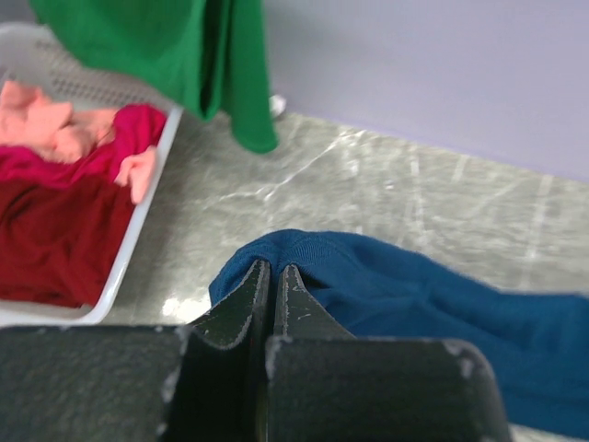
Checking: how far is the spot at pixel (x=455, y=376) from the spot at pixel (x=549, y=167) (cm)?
69.8 cm.
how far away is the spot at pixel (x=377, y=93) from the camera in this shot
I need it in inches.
20.2 in.
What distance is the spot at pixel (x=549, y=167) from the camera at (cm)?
58.7 cm.
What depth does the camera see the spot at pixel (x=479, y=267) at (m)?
0.532 m.
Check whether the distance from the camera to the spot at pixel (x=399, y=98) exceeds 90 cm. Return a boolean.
False
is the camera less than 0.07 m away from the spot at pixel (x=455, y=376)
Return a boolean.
True
